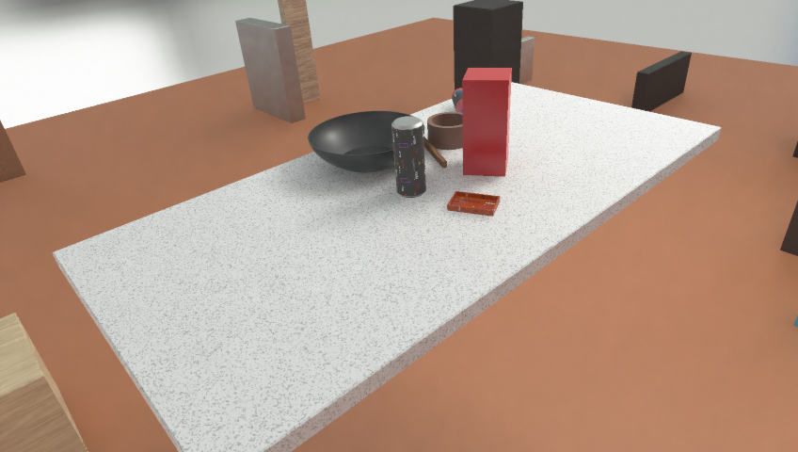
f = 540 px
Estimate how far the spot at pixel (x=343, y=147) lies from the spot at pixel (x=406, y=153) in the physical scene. Roughly 10.8in.
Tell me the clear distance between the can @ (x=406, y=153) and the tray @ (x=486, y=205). Roughly 2.2in.
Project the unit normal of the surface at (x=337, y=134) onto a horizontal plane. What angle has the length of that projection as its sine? Roughly 48 deg.
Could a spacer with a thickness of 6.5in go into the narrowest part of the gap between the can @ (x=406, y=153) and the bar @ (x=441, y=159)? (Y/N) N.
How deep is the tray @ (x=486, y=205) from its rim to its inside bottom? Roughly 0.3in.
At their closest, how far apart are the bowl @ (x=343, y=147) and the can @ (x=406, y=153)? Roughly 1.2in.
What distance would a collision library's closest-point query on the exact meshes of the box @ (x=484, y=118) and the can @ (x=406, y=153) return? Roughly 3.4in.
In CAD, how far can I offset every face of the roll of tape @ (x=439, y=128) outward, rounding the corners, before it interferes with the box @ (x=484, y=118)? Roughly 2.0in.
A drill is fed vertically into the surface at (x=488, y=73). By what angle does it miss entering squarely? Roughly 0 deg.
